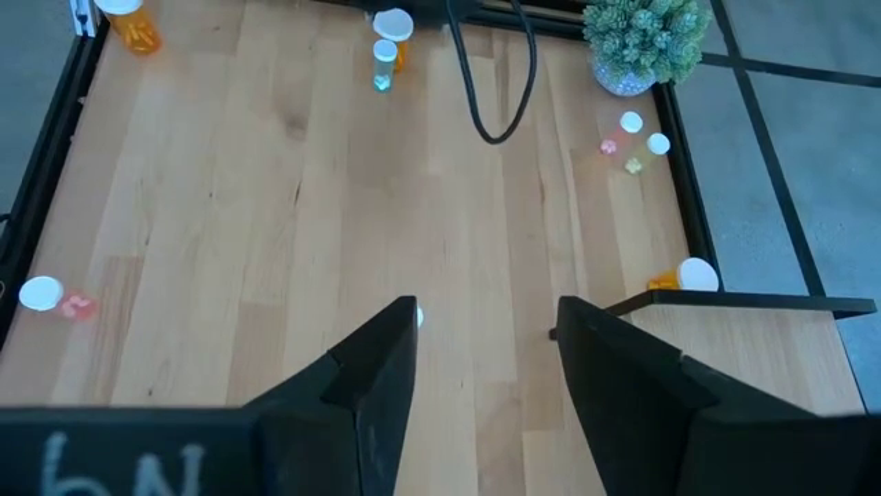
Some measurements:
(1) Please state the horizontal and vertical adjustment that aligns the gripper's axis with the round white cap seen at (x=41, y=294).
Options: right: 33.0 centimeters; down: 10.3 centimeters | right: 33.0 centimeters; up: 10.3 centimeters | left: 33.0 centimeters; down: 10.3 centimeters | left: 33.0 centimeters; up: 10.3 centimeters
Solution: left: 33.0 centimeters; down: 10.3 centimeters
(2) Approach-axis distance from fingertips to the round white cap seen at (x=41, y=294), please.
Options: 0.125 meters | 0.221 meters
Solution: 0.221 meters
